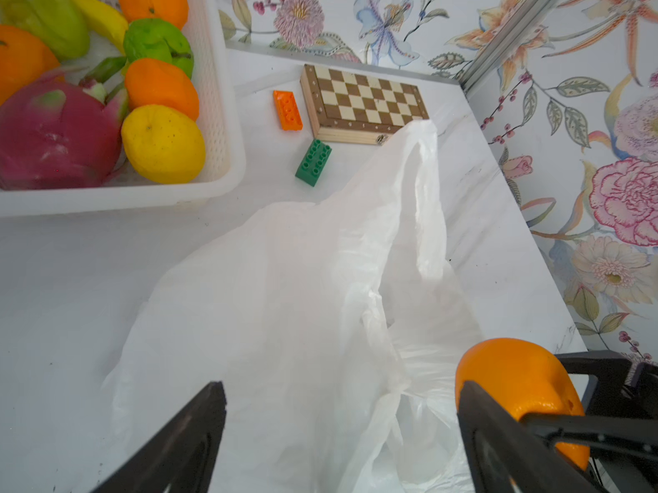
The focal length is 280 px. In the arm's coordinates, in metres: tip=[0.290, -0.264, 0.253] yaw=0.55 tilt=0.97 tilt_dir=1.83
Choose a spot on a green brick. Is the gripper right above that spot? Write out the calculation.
Green brick: at (312, 165)
Going straight down, the gripper lands at: (252, 389)
Gap right in the picture ≈ 0.046 m
Gap up in the picture ≈ 0.272 m
Picture right, in the arm's axes = (cos(yaw), sin(yaw)) = (cos(0.55), sin(0.55)) = (0.853, 0.523)
Picture up, in the arm's axes = (-sin(yaw), cos(yaw)) = (-0.523, 0.853)
Move = gap right * picture right + gap up * picture up = 0.046 * (0.853, 0.523) + 0.272 * (-0.523, 0.853) = (-0.103, 0.256) m
Goal = tip + move = (0.290, -0.264) + (-0.103, 0.256) = (0.187, -0.008) m
Length of the move = sqrt((-0.103)^2 + 0.256^2) = 0.276 m
Lined up (within 0.02 m)? 0.276 >= 0.02, so no
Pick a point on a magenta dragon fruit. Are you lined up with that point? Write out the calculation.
Magenta dragon fruit: at (51, 141)
Going straight down, the gripper lands at: (252, 389)
Gap right in the picture ≈ -0.195 m
Gap up in the picture ≈ 0.177 m
Picture right, in the arm's axes = (cos(yaw), sin(yaw)) = (cos(0.55), sin(0.55)) = (0.853, 0.523)
Picture up, in the arm's axes = (-sin(yaw), cos(yaw)) = (-0.523, 0.853)
Move = gap right * picture right + gap up * picture up = -0.195 * (0.853, 0.523) + 0.177 * (-0.523, 0.853) = (-0.259, 0.049) m
Goal = tip + move = (0.290, -0.264) + (-0.259, 0.049) = (0.031, -0.215) m
Length of the move = sqrt((-0.259)^2 + 0.049^2) = 0.264 m
Lined up (within 0.02 m)? 0.264 >= 0.02, so no
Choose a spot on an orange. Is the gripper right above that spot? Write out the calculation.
Orange: at (515, 368)
Going straight down, the gripper lands at: (252, 389)
Gap right in the picture ≈ 0.117 m
Gap up in the picture ≈ 0.011 m
Picture right, in the arm's axes = (cos(yaw), sin(yaw)) = (cos(0.55), sin(0.55)) = (0.853, 0.523)
Picture up, in the arm's axes = (-sin(yaw), cos(yaw)) = (-0.523, 0.853)
Move = gap right * picture right + gap up * picture up = 0.117 * (0.853, 0.523) + 0.011 * (-0.523, 0.853) = (0.094, 0.071) m
Goal = tip + move = (0.290, -0.264) + (0.094, 0.071) = (0.384, -0.193) m
Length of the move = sqrt(0.094^2 + 0.071^2) = 0.118 m
Lined up (within 0.02 m)? 0.118 >= 0.02, so no
